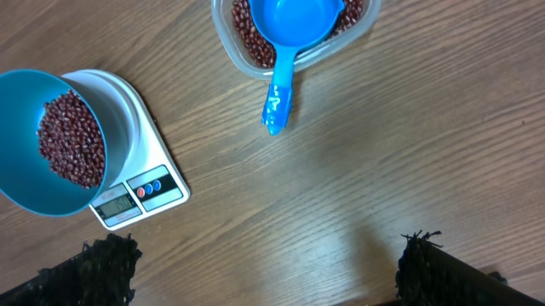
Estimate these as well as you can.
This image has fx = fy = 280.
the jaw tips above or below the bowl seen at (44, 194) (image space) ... Below.
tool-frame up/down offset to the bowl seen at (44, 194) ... 12.1 centimeters down.
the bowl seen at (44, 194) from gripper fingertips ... 37.9 centimeters.
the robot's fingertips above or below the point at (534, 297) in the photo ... Above.
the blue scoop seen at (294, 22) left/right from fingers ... 2.5 centimeters to the right.
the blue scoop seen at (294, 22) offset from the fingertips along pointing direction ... 26.0 centimeters.
